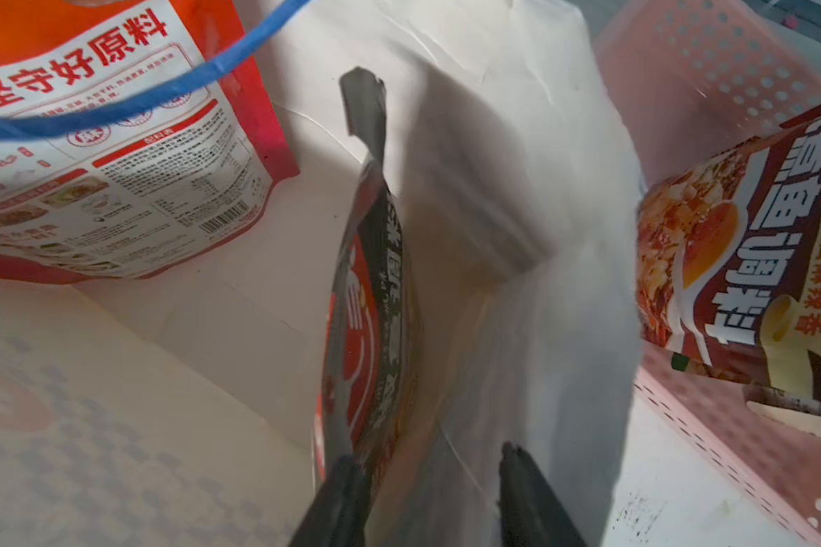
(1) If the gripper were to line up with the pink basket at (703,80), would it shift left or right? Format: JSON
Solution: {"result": "right"}
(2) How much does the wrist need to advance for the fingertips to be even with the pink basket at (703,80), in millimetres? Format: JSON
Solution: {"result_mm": 349}
